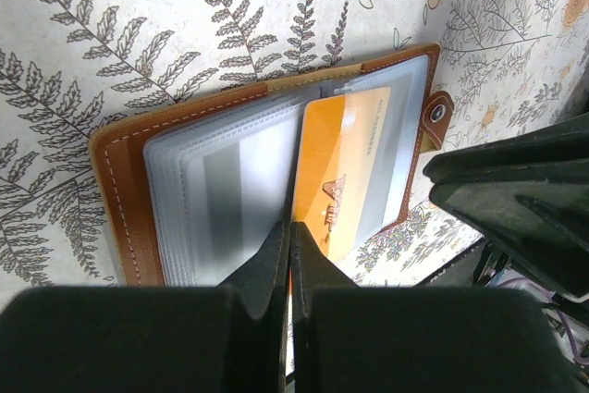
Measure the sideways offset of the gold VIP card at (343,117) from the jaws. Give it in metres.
Right 0.019 metres
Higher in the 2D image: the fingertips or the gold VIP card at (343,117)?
The gold VIP card at (343,117)
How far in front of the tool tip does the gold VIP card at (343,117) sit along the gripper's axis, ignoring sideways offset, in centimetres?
~3.0 centimetres
